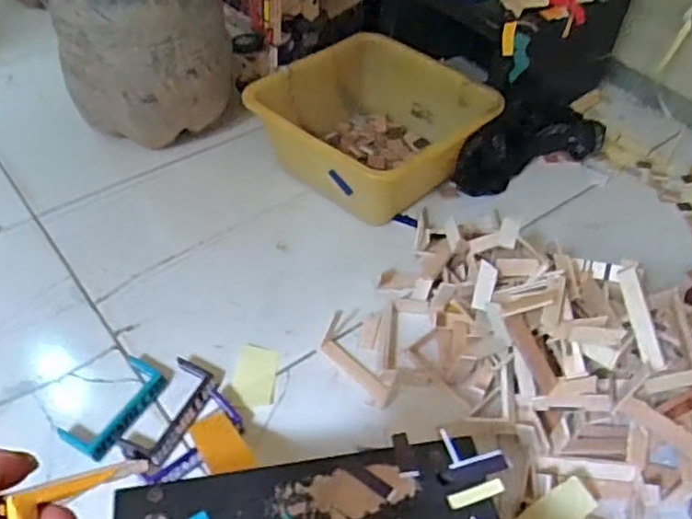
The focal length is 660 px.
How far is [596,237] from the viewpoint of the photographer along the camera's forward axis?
86.0cm

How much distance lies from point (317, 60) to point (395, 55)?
0.114 meters

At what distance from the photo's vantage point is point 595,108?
1.047 m

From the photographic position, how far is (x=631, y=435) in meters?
0.616

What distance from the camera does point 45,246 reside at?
83.1 centimetres

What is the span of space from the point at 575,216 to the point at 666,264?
0.425 feet

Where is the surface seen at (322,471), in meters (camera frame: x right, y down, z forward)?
(-0.018, 0.161, 0.502)

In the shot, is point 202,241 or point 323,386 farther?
point 202,241

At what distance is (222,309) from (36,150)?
0.401m

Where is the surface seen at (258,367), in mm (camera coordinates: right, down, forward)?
(-95, 117, 716)

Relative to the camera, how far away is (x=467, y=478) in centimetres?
50.0

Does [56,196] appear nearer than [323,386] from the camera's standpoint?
No

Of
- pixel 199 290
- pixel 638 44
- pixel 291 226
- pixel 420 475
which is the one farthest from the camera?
pixel 638 44

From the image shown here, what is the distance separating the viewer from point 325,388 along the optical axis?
2.296 ft

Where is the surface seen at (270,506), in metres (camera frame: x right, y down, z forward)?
(-0.055, 0.180, 0.482)

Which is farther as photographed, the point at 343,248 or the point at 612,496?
the point at 343,248

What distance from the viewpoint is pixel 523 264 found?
2.294ft

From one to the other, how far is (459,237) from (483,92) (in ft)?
0.764

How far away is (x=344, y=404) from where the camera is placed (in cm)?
68.4

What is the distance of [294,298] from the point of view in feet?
2.564

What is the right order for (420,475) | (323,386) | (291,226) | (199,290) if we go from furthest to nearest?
1. (291,226)
2. (199,290)
3. (323,386)
4. (420,475)

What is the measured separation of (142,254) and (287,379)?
25.6 centimetres

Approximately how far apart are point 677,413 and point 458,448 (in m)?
0.247
